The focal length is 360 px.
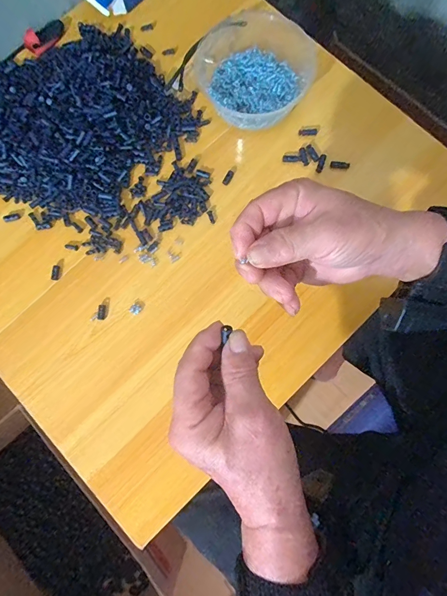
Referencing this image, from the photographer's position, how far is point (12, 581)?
782 millimetres

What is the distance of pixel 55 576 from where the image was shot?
32.47 inches

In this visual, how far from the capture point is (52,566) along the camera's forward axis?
831 mm

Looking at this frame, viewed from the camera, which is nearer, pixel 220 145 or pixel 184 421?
pixel 184 421

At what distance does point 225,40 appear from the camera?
468 millimetres

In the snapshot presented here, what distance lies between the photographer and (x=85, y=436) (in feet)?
1.372

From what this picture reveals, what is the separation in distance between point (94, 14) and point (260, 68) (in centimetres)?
25.2

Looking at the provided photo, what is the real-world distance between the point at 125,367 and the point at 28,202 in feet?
0.807

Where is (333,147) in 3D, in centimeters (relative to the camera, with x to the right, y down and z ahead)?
(14.0, -19.0, 45.4)

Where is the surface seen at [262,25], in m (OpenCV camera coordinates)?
(0.049, -0.342, 0.450)

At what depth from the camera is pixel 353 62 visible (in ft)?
2.263

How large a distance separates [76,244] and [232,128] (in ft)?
0.819

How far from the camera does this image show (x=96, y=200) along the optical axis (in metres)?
0.451

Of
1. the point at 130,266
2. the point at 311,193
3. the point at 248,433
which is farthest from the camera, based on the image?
the point at 130,266

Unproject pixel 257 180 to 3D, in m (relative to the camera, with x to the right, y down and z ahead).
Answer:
(0.044, -0.150, 0.459)

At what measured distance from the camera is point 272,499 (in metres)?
0.221

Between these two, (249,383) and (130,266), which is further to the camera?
(130,266)

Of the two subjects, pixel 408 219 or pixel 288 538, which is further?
pixel 408 219

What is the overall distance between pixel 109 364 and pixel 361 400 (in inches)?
14.62

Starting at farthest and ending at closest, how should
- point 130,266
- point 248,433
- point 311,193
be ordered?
point 130,266 → point 311,193 → point 248,433

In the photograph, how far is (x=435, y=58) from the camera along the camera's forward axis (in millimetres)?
754

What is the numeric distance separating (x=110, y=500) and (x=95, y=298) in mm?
233

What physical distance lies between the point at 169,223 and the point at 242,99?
0.601 feet
